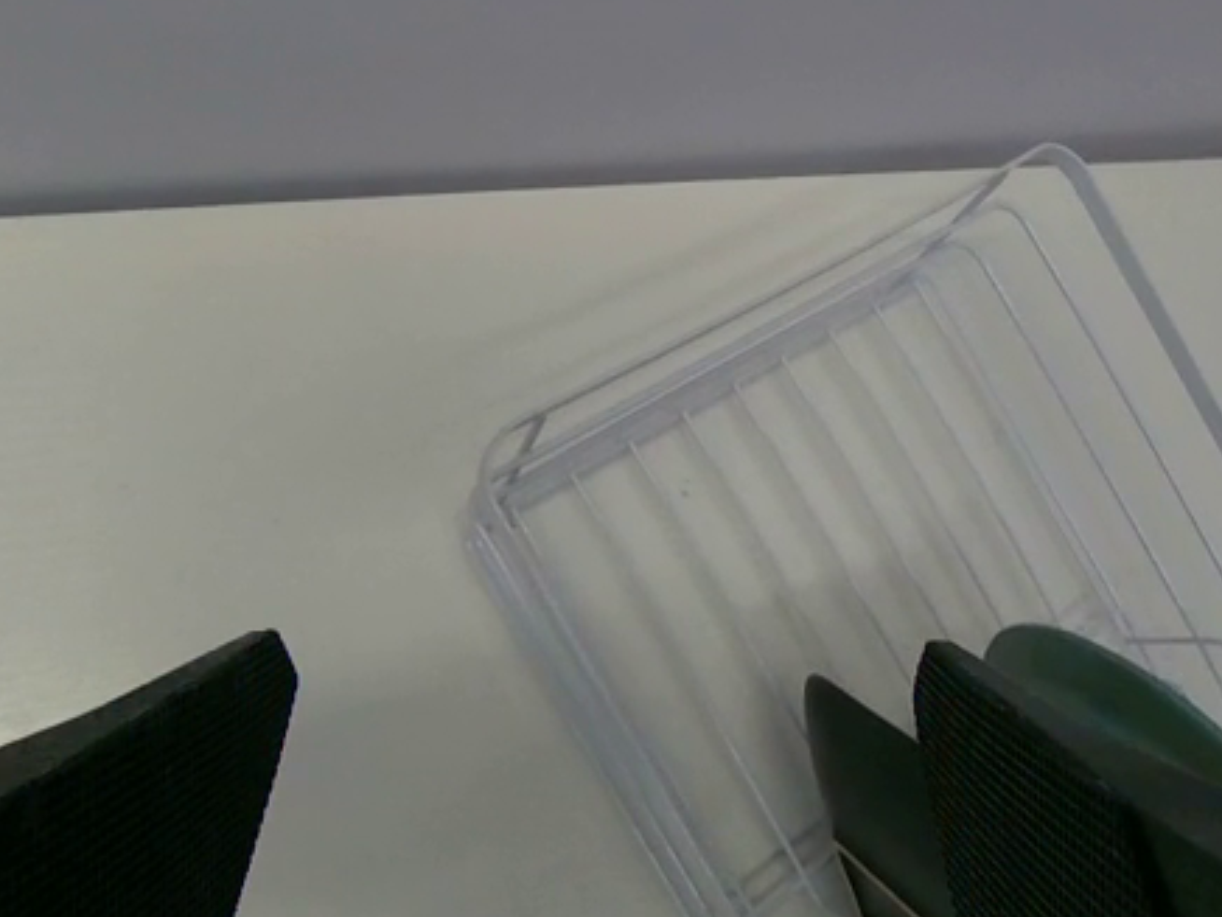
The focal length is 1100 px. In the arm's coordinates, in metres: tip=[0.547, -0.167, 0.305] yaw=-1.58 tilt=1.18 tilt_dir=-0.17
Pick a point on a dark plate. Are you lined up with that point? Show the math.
Dark plate: at (870, 786)
Where the gripper would land if lowered straight down: (333, 757)
Gap right in the picture ≈ 0.165 m
Gap up in the picture ≈ -0.008 m
Picture right, in the arm's axes = (cos(yaw), sin(yaw)) = (cos(-1.58), sin(-1.58)) = (-0.009, -1.000)
Picture up, in the arm's axes = (-sin(yaw), cos(yaw)) = (1.000, -0.009)
Move = gap right × picture right + gap up × picture up = 0.165 × (-0.009, -1.000) + (-0.008) × (1.000, -0.009) = (-0.009, -0.165) m
Goal = tip + move = (0.547, -0.167) + (-0.009, -0.165) = (0.538, -0.332) m
Distance to move = √((-0.009)² + (-0.165)²) = 0.165 m
Lined up (within 0.02 m)? 0.165 ≥ 0.02, so no
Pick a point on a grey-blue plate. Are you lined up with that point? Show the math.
Grey-blue plate: at (1122, 680)
Where the gripper would land if lowered straight down: (333, 757)
Gap right in the picture ≈ 0.236 m
Gap up in the picture ≈ 0.027 m
Picture right, in the arm's axes = (cos(yaw), sin(yaw)) = (cos(-1.58), sin(-1.58)) = (-0.009, -1.000)
Picture up, in the arm's axes = (-sin(yaw), cos(yaw)) = (1.000, -0.009)
Move = gap right × picture right + gap up × picture up = 0.236 × (-0.009, -1.000) + 0.027 × (1.000, -0.009) = (0.025, -0.236) m
Goal = tip + move = (0.547, -0.167) + (0.025, -0.236) = (0.572, -0.403) m
Distance to move = √(0.025² + (-0.236)²) = 0.237 m
Lined up (within 0.02 m)? 0.237 ≥ 0.02, so no
